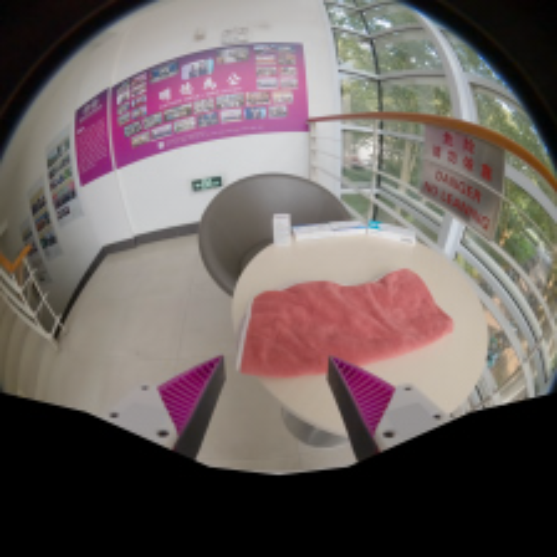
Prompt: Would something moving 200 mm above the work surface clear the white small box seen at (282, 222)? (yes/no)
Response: Yes.

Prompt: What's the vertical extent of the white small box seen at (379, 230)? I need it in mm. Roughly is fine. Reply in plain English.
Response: In this pose, the height of the white small box seen at (379, 230) is 23 mm.

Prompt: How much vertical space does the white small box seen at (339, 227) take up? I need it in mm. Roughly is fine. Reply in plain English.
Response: As it sits, the white small box seen at (339, 227) is 20 mm tall.

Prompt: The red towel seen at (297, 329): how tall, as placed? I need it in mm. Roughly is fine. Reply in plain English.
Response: As it sits, the red towel seen at (297, 329) is 35 mm tall.

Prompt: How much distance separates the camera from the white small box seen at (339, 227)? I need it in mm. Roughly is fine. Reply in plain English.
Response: The distance from the camera to the white small box seen at (339, 227) is 604 mm.

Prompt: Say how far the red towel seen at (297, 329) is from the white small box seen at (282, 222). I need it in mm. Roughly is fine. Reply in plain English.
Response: The distance from the red towel seen at (297, 329) to the white small box seen at (282, 222) is 300 mm.

